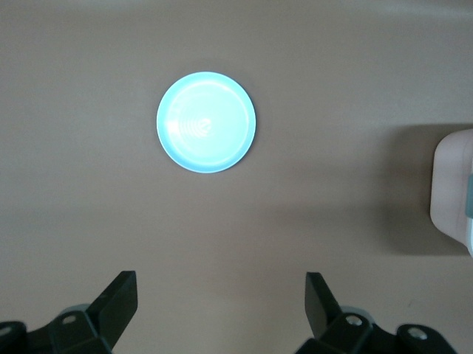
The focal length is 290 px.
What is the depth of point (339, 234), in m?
0.565
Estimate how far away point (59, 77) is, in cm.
54.6
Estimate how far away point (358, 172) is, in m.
0.548
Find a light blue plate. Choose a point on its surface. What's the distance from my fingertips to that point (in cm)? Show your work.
Where the fingertips would meet: pixel (220, 288), depth ≈ 16.4 cm
Light blue plate: pixel (205, 119), depth ≈ 53.8 cm
Ahead = object depth - fingertip depth = 53.8 - 16.4 = 37.4 cm
Right of the fingertips ≈ -5.2 cm
Down from the fingertips ≈ -17.6 cm
Total distance = √(ahead² + right² + down²) = √(37.4² + (-5.2)² + (-17.6)²) = 41.7 cm
